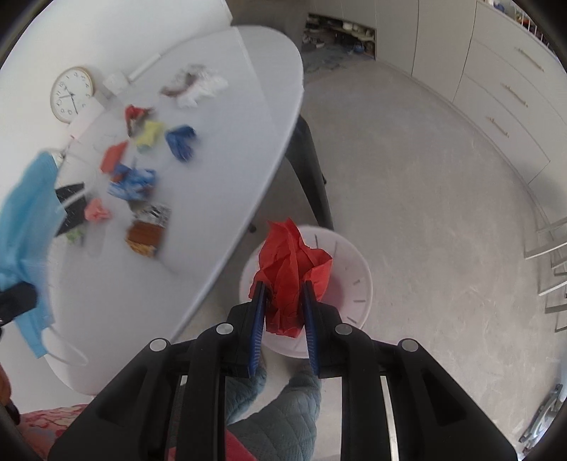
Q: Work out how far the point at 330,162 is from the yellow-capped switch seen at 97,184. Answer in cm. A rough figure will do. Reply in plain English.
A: No yellow-capped switch in view, so I can't say.
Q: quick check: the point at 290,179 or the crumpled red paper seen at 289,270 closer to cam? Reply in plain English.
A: The crumpled red paper seen at 289,270 is nearer.
